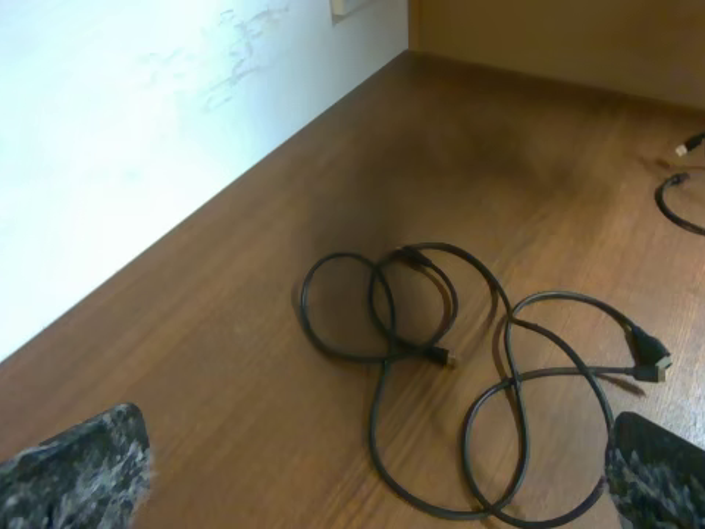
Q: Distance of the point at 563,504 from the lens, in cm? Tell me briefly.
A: The camera sees the point at 563,504 at a depth of 36.6 centimeters.
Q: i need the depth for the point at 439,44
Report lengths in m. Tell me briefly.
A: The range from the camera to the point at 439,44 is 0.955 meters.
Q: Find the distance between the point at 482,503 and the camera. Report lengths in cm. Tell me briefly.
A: The point at 482,503 appears at a camera distance of 37.3 centimeters.
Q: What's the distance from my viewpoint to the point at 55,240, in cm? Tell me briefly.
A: The distance from the camera to the point at 55,240 is 52.9 centimeters.
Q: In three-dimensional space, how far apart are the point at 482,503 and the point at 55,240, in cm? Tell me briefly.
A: Measured point to point, the point at 482,503 and the point at 55,240 are 49.9 centimeters apart.
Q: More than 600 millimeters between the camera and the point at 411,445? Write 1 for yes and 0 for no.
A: 0
